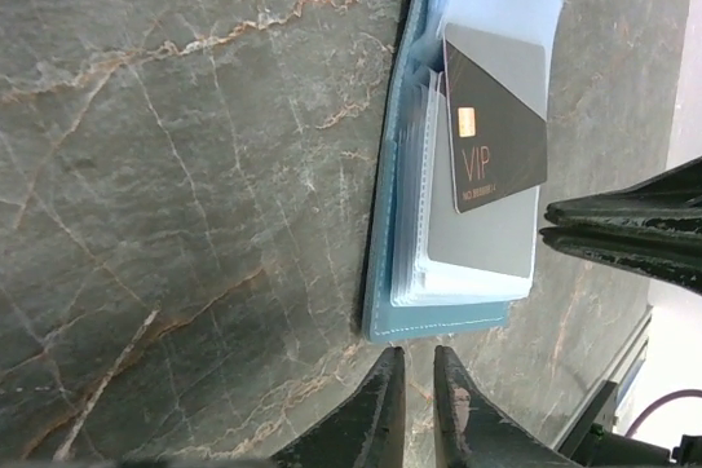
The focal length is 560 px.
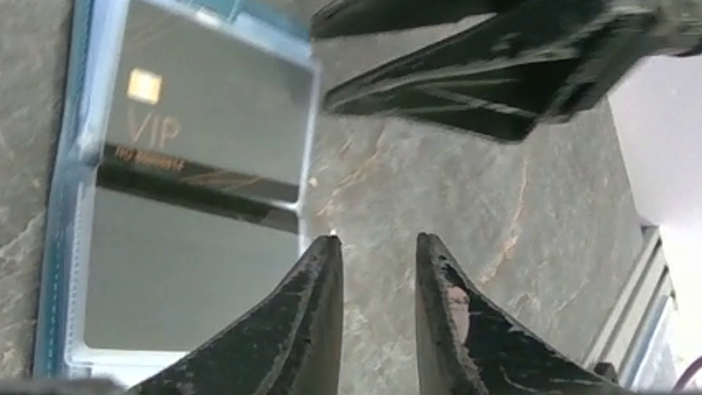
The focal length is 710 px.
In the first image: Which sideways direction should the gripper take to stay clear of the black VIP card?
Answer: left
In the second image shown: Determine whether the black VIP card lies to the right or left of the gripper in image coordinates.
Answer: left
